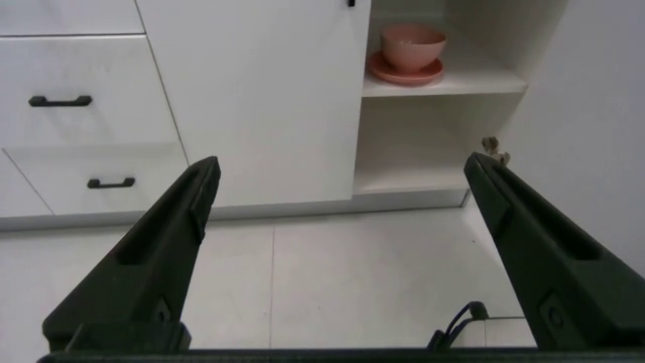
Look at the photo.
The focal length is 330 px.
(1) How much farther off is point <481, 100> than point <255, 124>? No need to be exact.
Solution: 184 millimetres
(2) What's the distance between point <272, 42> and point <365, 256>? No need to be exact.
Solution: 558 millimetres
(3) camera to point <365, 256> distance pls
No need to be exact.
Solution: 869 millimetres
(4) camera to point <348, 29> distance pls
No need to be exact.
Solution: 595 millimetres
